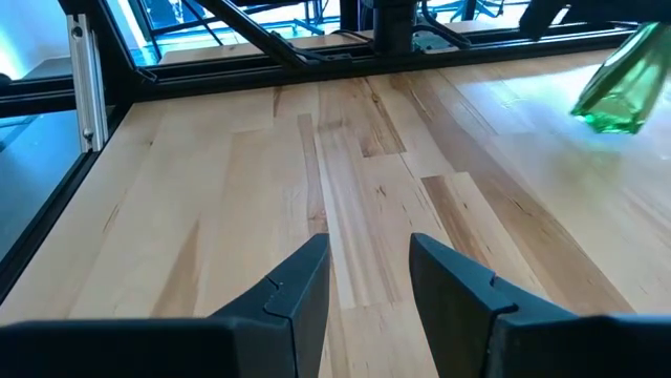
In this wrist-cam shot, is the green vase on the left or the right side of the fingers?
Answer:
right
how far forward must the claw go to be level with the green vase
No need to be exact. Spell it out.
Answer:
twenty-two centimetres
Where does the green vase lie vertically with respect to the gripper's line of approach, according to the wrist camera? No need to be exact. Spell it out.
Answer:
up: three centimetres
